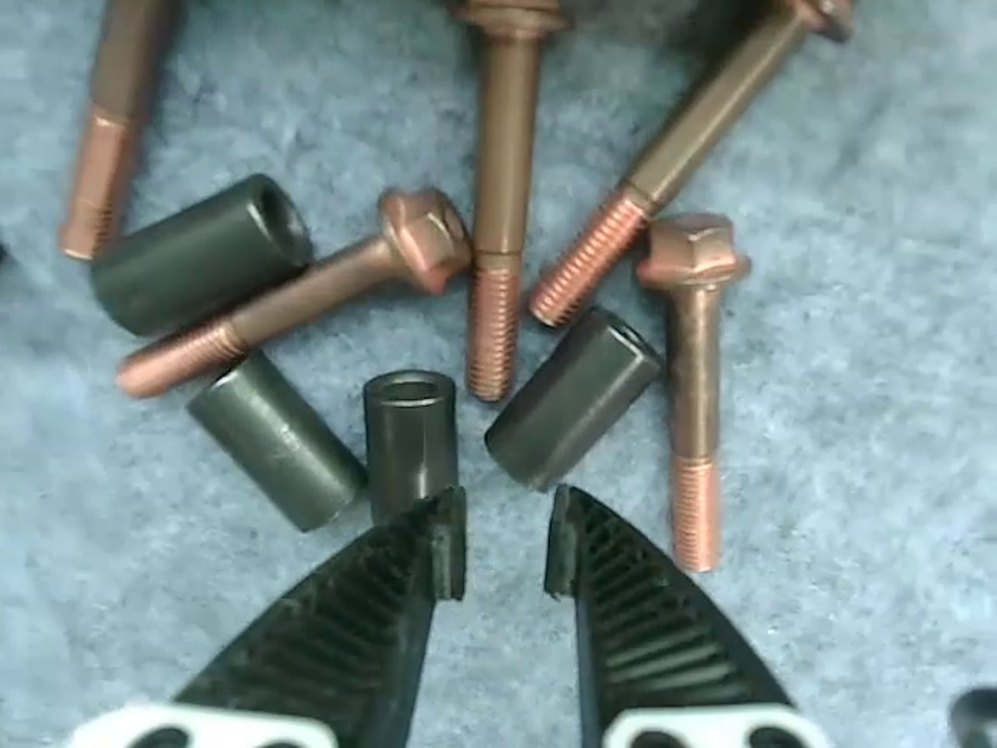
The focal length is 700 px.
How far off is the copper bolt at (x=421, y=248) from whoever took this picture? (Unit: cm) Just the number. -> 11.7
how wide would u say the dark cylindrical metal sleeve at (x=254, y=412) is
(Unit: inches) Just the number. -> 0.7
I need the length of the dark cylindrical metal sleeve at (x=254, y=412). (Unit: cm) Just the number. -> 3.4
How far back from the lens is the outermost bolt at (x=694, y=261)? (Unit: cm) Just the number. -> 11.8
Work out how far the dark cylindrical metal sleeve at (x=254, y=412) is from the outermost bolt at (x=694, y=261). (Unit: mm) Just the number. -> 84
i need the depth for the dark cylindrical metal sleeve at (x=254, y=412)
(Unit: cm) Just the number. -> 13.1
